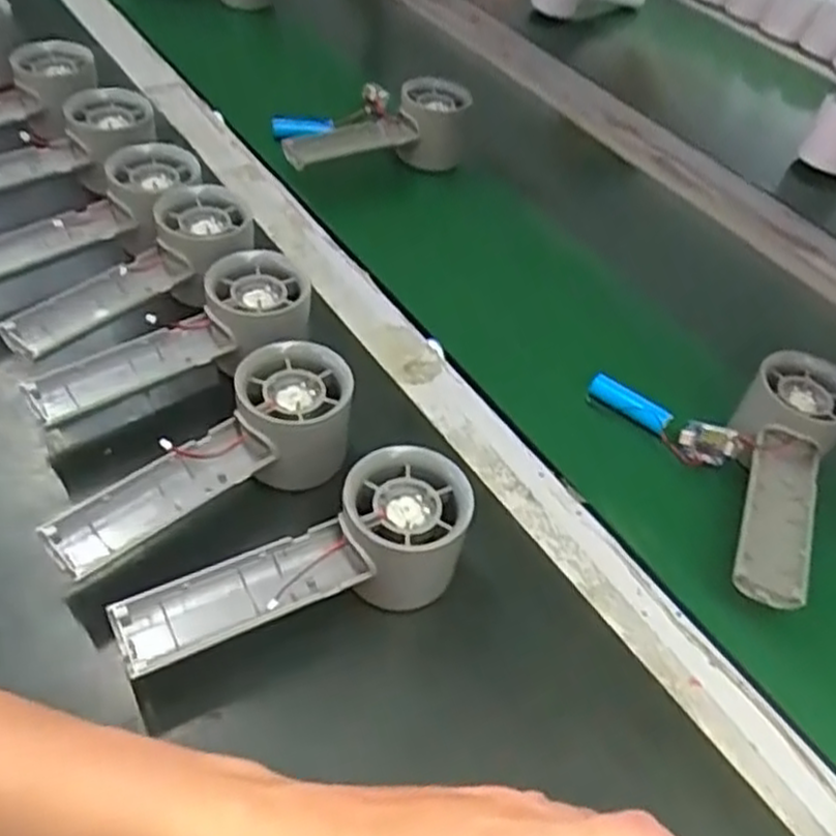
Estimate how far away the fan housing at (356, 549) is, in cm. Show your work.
Opposite edges: (129, 678), (468, 481)
Real size ≈ 17.6 cm
Size in the image = √((468 − 129)² + (678 − 481)²) = 392 px
Focal length ≈ 790 px
Depth = focal length × real size ÷ size in the image = 790 × 17.6 ÷ 392 = 35.5 cm
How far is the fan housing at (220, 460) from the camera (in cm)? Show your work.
Opposite edges: (73, 582), (344, 360)
Real size ≈ 17.1 cm
Size in the image = √((344 − 73)² + (582 − 360)²) = 350 px
Depth = focal length × real size ÷ size in the image = 790 × 17.1 ÷ 350 = 38.6 cm
